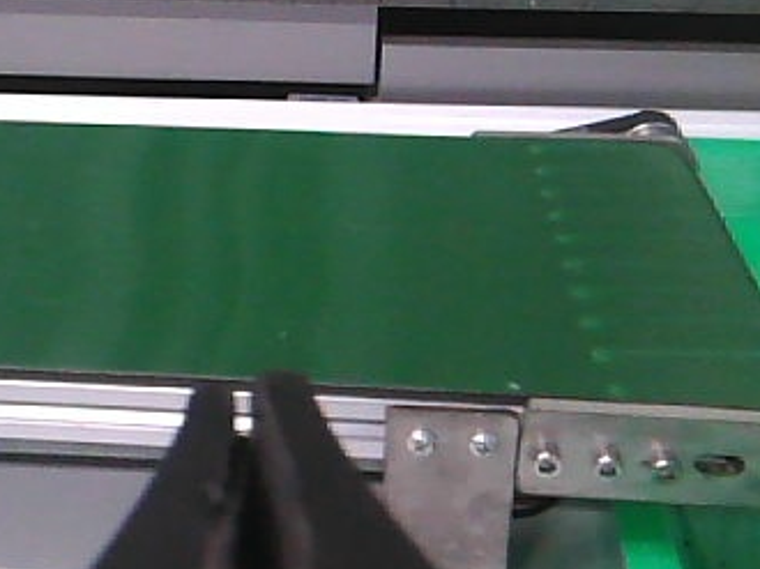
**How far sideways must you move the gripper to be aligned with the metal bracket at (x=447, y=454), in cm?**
5.1 right

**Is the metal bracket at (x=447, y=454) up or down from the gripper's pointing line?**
down

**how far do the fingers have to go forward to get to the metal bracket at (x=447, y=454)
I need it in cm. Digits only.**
14.7

